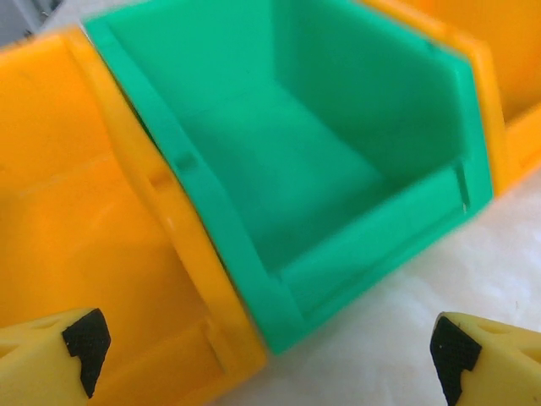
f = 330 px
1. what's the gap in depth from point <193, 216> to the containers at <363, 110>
Looks like 3.1 inches.
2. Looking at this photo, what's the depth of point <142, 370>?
Somewhere near 4.5 inches.
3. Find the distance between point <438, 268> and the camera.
About 6.5 inches.
